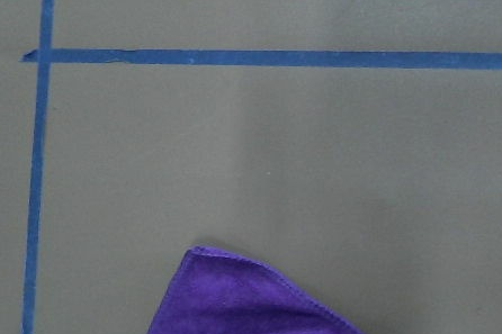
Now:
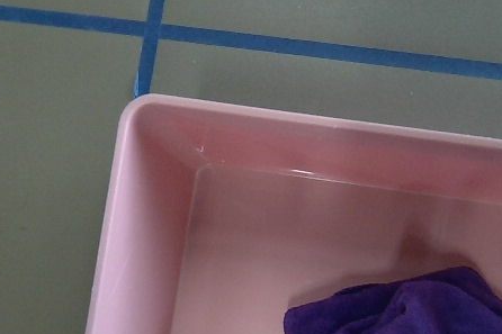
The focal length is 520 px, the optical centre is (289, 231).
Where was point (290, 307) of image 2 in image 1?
out of view
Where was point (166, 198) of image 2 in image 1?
out of view
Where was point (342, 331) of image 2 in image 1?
out of view
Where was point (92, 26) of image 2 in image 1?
out of view
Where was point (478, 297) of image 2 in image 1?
out of view
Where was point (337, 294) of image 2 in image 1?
out of view
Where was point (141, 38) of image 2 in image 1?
out of view
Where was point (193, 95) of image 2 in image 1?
out of view
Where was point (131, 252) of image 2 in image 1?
out of view
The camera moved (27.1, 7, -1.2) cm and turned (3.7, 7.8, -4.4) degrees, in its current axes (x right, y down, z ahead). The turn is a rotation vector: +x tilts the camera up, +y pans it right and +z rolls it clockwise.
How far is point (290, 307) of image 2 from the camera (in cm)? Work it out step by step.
In image 1: out of view, so can't triangulate
Depth by eye: about 31.8 cm
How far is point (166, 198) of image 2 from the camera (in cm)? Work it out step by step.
In image 1: out of view, so can't triangulate
Depth by eye: about 28.3 cm
